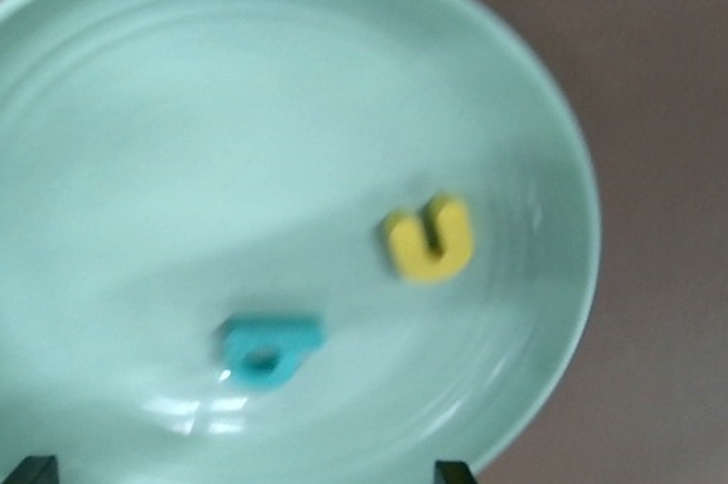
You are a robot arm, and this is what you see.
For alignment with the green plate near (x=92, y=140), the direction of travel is left.
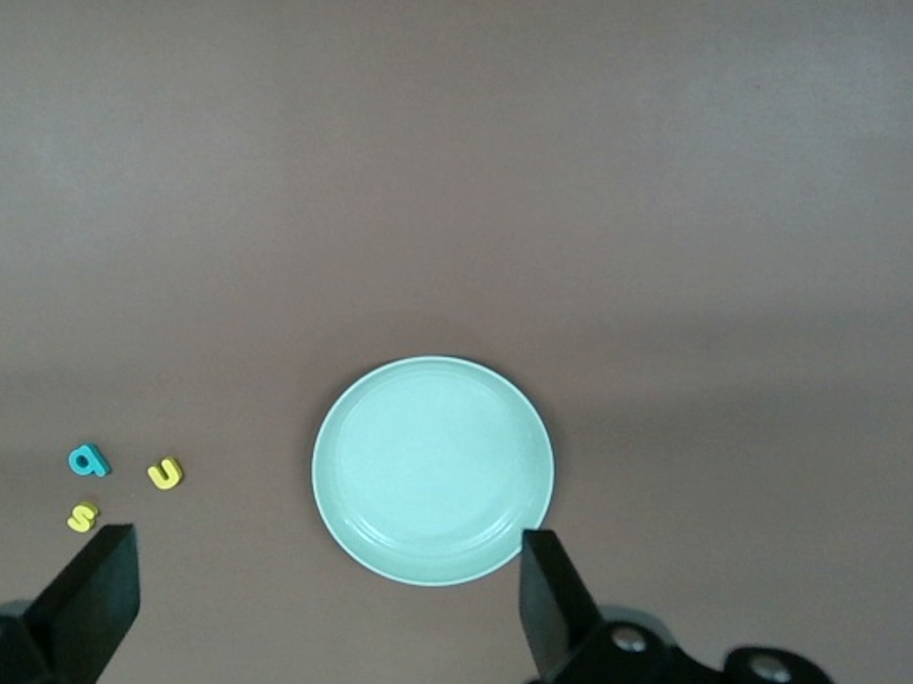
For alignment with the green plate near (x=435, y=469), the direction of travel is right.
